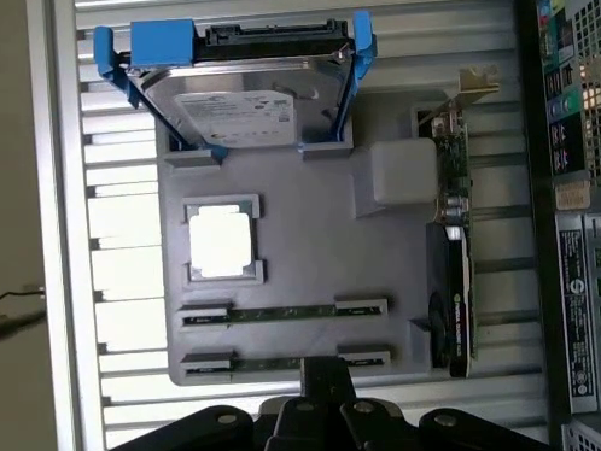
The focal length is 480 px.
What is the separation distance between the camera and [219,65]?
20.4 cm

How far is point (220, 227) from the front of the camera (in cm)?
33.3

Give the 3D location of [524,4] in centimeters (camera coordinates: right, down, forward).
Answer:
(16.0, -15.8, 34.3)

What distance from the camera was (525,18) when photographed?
34.3 cm

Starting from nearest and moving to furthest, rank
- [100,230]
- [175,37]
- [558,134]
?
[175,37]
[558,134]
[100,230]

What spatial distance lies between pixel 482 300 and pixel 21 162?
1264 mm

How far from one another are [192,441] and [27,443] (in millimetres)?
1418

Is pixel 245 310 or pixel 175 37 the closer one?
pixel 175 37

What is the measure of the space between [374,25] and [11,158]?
1.21 metres

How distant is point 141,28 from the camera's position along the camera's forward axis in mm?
196

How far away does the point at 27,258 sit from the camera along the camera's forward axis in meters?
1.23

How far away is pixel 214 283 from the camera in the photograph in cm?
33.5

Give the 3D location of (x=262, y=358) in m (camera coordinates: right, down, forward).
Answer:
(-0.028, 0.098, 0.345)

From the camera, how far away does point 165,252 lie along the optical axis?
34.7cm

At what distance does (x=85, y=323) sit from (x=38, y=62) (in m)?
0.20

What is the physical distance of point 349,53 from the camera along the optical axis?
0.20 metres

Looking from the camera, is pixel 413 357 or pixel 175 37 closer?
pixel 175 37

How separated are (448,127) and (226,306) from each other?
188 mm

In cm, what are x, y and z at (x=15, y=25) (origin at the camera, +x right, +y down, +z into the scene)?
(-76.9, -53.8, 125.5)

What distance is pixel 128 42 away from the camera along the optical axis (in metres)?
0.36

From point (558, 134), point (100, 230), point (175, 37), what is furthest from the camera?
point (100, 230)

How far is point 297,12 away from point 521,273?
0.855ft
